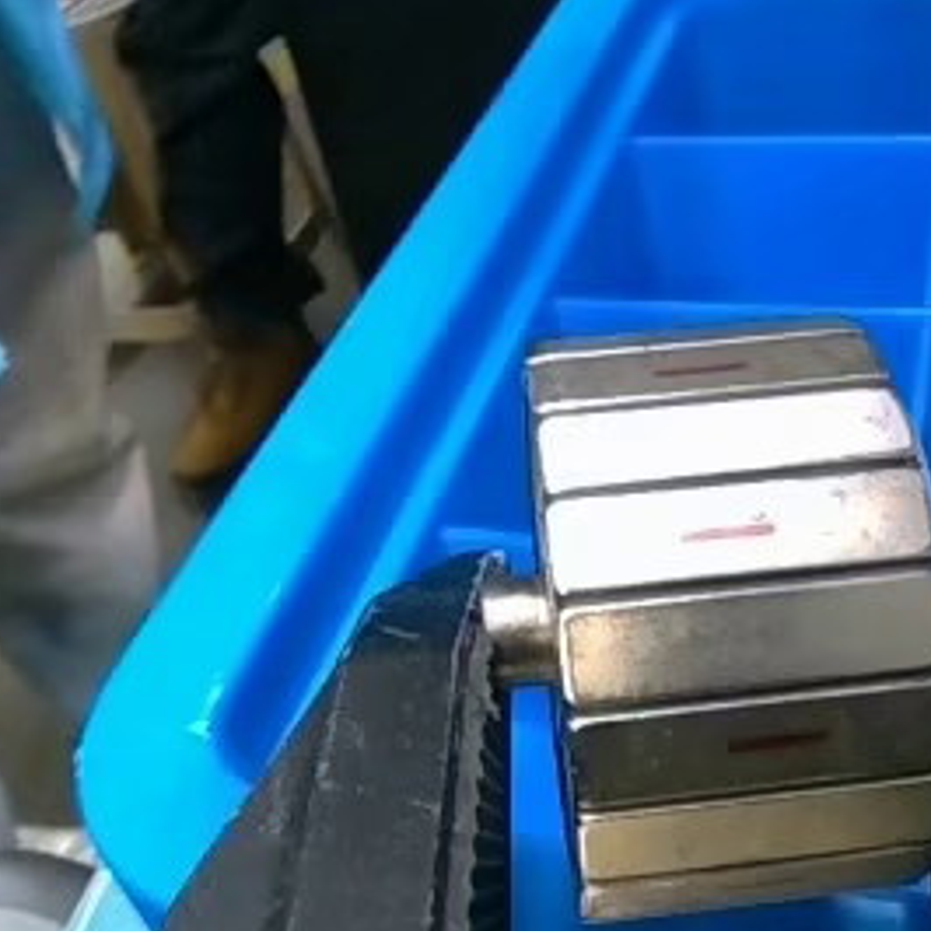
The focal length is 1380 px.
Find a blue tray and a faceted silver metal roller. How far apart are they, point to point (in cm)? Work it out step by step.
Blue tray: pixel (897, 169), depth: about 20.7 cm
Faceted silver metal roller: pixel (736, 617), depth: about 8.2 cm
Gap in the image plane: about 6.7 cm
Depth gap = 20.7 - 8.2 = 12.5 cm
Straight-line distance = sqrt(gap in the image plane^2 + depth gap^2) = sqrt(6.7^2 + 12.5^2) = 14.2 cm
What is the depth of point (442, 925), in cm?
6.6
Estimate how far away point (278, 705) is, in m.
0.128
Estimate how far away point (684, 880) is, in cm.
8.9
